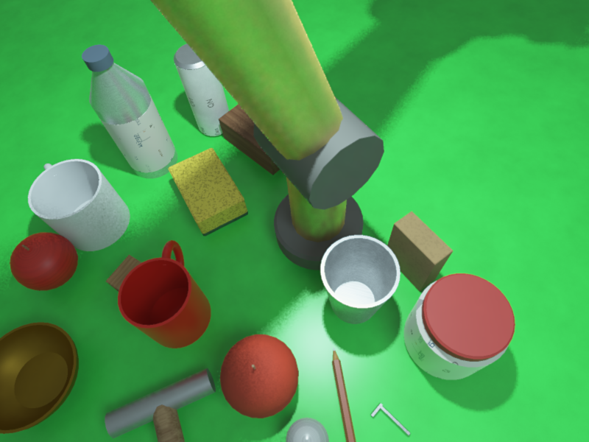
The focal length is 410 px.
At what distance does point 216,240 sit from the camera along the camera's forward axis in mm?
542

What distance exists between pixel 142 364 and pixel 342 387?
0.23 meters

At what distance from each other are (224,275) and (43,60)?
1.902 feet

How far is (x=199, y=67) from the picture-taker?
0.52 meters

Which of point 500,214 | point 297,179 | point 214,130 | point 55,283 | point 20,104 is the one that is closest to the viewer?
point 297,179

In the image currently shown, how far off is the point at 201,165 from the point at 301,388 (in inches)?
12.38

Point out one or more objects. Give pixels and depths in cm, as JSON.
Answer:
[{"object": "hex key", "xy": [390, 417], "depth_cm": 42.0}, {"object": "cup", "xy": [358, 277], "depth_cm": 48.8}, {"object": "mug", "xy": [163, 298], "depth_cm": 50.1}]

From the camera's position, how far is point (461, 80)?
0.67 m

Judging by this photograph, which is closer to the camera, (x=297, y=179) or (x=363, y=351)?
(x=297, y=179)

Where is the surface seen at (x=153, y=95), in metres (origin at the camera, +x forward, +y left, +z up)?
(0.691, 0.240, 0.213)

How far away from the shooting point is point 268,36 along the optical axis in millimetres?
224

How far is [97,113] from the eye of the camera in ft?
1.63

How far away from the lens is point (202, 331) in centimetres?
47.4

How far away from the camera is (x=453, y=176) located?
0.57 metres

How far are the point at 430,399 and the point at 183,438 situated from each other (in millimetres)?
259

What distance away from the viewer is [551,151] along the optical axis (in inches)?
22.98

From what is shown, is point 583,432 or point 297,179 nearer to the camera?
point 297,179

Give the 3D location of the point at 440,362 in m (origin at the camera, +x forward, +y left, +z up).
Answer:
(0.389, -0.140, -0.135)
